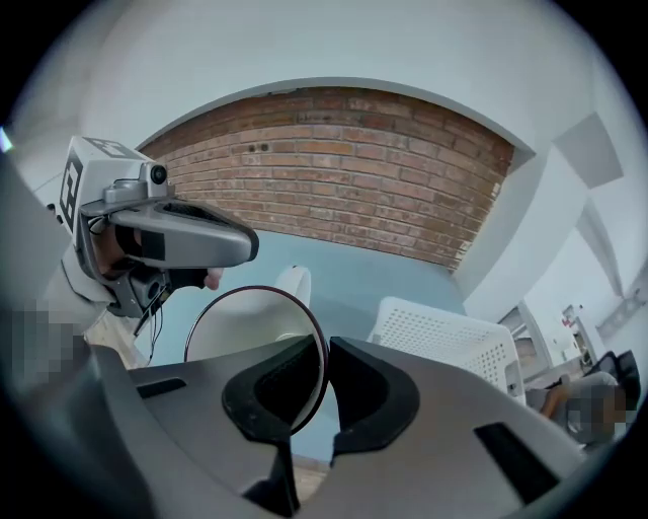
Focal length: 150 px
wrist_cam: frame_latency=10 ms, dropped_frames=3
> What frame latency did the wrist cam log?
The wrist cam logged a frame latency of 10 ms.
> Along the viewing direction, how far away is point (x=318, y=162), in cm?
57 cm
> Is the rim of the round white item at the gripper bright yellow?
No, its rim is a dark reddish brown.
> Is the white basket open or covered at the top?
open, no lid
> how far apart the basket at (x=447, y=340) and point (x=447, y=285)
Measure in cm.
43 cm
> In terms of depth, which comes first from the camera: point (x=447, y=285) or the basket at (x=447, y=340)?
the basket at (x=447, y=340)
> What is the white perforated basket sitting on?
It's sitting on the light blue surface.
